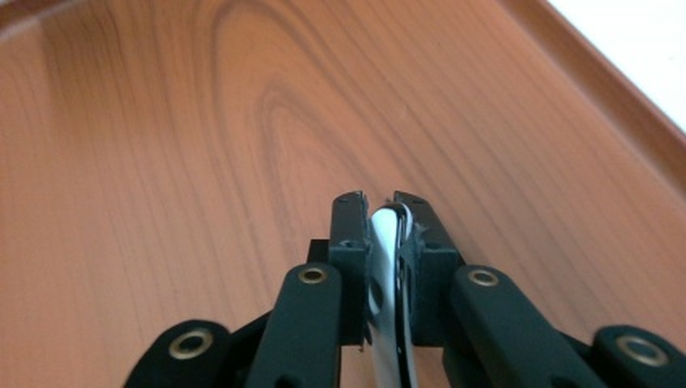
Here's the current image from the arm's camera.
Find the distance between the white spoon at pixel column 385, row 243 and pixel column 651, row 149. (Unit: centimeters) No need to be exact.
~11 centimetres.
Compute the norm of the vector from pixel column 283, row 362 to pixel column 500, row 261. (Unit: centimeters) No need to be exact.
~10 centimetres.
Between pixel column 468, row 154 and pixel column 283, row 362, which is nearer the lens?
Pixel column 283, row 362.
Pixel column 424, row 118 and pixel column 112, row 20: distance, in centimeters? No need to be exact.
~18 centimetres.
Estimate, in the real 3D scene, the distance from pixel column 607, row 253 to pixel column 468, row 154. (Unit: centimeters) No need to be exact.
~6 centimetres.
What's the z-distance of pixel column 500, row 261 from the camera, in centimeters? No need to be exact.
~12 centimetres.
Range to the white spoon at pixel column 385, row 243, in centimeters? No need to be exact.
~9 centimetres.
